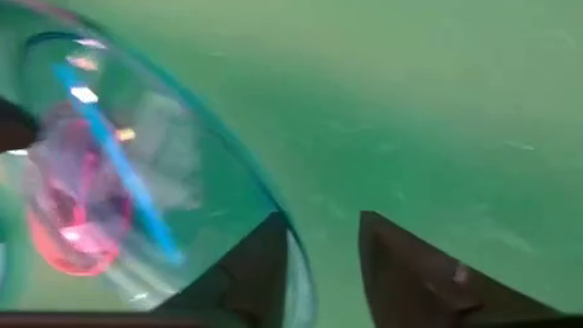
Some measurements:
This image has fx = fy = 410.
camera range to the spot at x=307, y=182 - 259 mm.
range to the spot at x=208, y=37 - 297 mm.
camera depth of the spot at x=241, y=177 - 285 mm.
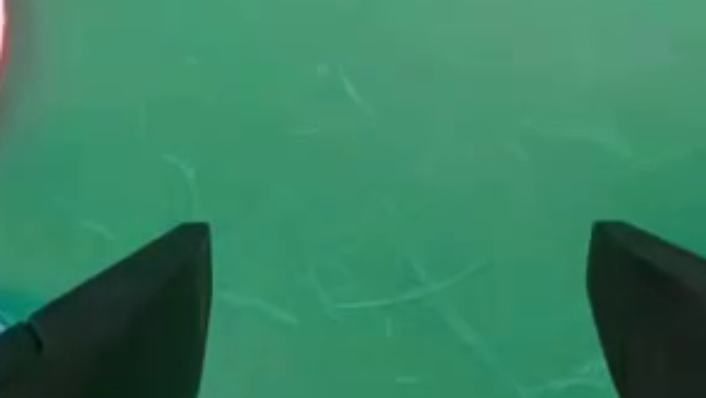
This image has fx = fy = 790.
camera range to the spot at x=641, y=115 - 250 mm.
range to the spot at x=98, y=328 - 73 mm.
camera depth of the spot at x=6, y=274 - 374 mm.
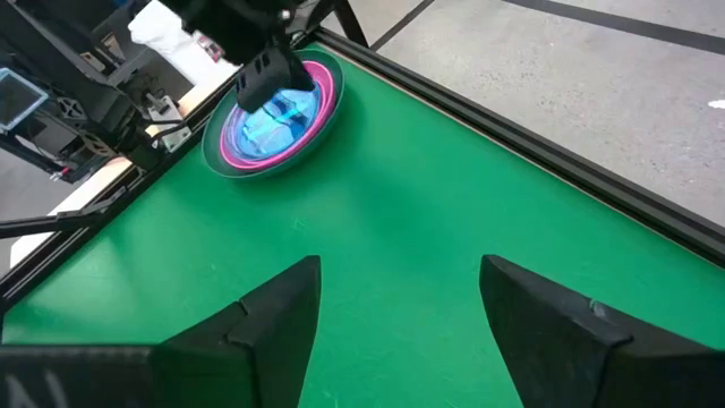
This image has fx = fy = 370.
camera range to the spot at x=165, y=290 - 496 mm.
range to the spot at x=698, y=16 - 1293 mm.
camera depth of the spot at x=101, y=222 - 628 mm.
